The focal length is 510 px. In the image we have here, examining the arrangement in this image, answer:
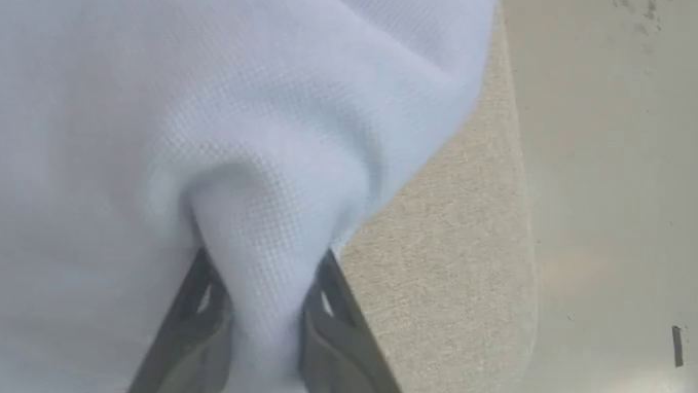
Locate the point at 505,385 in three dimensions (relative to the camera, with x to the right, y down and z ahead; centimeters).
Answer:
(9.8, 12.1, 34.5)

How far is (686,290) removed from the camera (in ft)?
3.377

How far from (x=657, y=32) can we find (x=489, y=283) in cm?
92.8

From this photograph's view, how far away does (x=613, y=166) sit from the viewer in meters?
0.949

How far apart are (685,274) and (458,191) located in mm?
892

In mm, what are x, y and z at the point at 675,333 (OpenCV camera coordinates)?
(573, 245, 1013)

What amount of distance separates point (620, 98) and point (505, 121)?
2.389 feet

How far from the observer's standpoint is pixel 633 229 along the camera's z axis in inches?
37.91

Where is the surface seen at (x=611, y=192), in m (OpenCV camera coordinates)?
(0.430, -0.005, 0.942)

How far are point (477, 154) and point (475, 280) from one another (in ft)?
0.253

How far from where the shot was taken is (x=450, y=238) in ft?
1.051

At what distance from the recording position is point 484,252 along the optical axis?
334 mm

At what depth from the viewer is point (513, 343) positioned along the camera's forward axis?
0.347m

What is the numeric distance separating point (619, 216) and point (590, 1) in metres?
0.368

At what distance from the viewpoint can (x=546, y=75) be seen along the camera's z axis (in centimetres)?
91.6

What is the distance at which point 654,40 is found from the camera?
3.410 feet

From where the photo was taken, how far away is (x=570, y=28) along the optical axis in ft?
3.050

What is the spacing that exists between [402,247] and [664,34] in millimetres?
993
